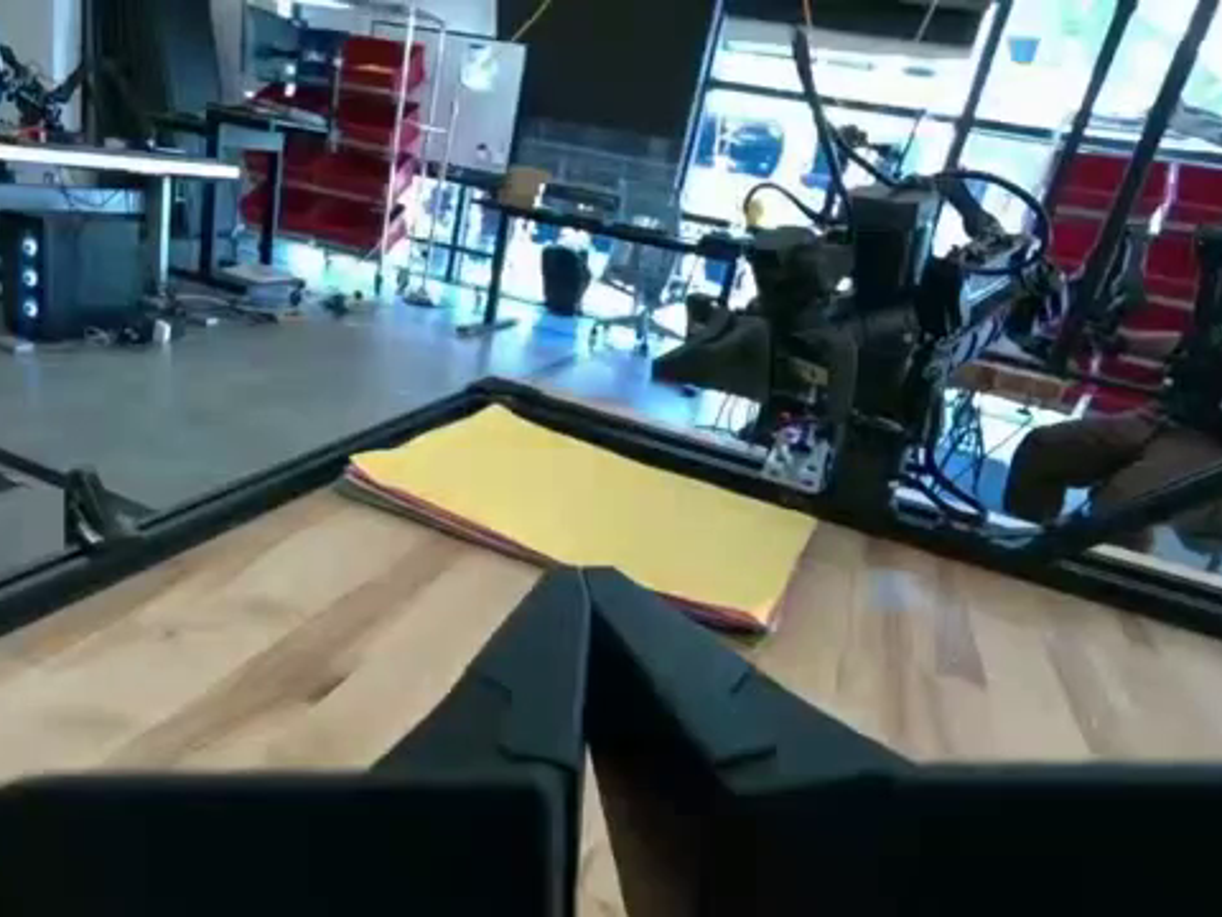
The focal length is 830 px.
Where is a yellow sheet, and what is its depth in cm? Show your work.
Position in the image: (599, 510)
Opposite edges: (410, 441), (791, 577)
Apparent span = sqrt((791 - 410)^2 + (577 - 441)^2) = 405 px
Real span: about 31.1 cm
Distance from the camera = focal length * real span / apparent span = 830 * 31.1 / 405 = 63.7 cm
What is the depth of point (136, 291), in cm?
360.5
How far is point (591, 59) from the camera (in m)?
3.549
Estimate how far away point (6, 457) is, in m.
2.356
